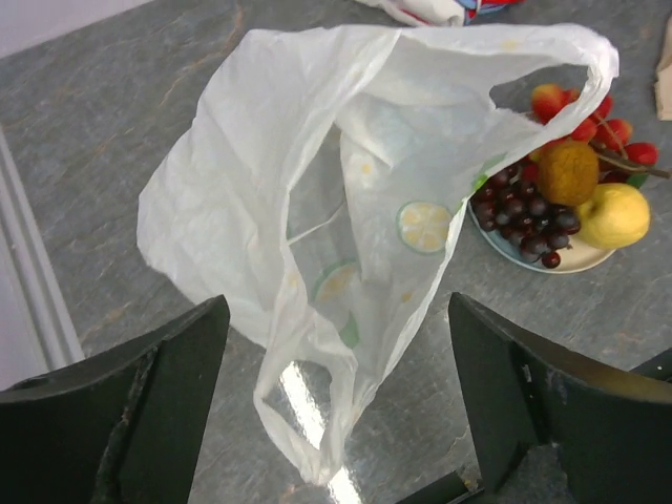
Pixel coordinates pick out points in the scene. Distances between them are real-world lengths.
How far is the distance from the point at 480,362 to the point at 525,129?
30.2cm

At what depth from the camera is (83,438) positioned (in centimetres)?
6.7

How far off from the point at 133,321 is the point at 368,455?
11.91 inches

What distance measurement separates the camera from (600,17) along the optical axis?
0.57 metres

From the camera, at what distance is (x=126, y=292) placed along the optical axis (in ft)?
1.56

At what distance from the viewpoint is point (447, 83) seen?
1.143 ft

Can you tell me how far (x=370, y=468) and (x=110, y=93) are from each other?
0.56m

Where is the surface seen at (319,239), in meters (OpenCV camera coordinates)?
(-0.026, -0.016, 0.490)

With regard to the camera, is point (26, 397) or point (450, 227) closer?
point (26, 397)

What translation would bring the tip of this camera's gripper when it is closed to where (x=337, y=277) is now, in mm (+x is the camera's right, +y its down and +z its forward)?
(-4, 10, 334)

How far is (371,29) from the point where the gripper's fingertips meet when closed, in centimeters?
22.8

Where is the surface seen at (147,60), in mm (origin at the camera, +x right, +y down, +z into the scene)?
(-257, -255, 538)

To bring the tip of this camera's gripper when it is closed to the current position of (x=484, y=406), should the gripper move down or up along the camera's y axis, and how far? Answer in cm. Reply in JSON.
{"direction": "down", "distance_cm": 2.4}

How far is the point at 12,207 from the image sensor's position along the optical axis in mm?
497

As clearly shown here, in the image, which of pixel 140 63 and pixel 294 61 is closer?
pixel 294 61

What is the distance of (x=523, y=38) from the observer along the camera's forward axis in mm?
263

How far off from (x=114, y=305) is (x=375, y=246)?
307 millimetres

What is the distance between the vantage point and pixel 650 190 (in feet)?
1.70

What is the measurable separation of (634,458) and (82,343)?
0.53 m

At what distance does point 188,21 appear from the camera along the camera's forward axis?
1.807 ft

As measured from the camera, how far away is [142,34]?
1.790 feet

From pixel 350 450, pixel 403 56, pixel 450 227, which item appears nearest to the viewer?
pixel 403 56

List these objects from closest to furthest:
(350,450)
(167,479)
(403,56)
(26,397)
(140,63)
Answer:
1. (26,397)
2. (167,479)
3. (403,56)
4. (350,450)
5. (140,63)

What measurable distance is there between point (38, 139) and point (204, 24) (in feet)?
0.85

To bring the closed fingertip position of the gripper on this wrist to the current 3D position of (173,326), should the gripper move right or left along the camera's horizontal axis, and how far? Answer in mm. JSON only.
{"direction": "left", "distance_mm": 45}

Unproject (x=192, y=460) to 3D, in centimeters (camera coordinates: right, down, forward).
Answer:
(-4.2, 5.9, 11.6)

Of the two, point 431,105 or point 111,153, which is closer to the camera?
point 431,105
